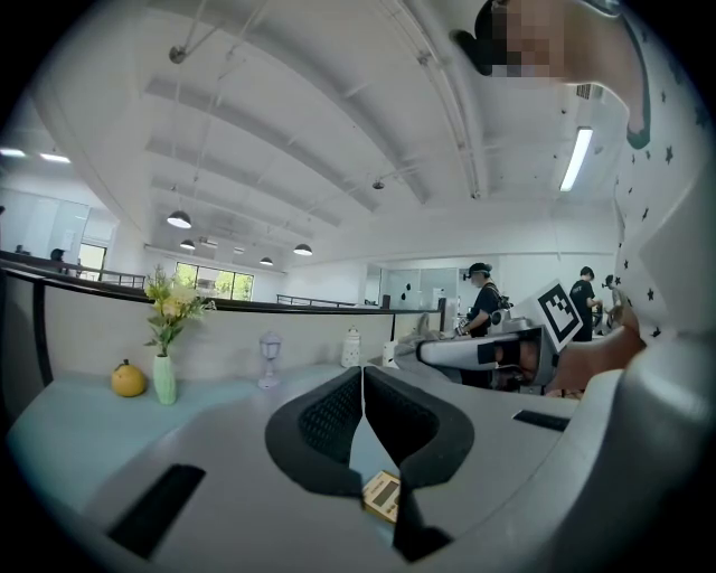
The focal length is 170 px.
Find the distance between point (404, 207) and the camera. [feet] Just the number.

13.2

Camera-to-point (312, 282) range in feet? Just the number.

17.0

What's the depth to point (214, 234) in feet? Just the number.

13.6

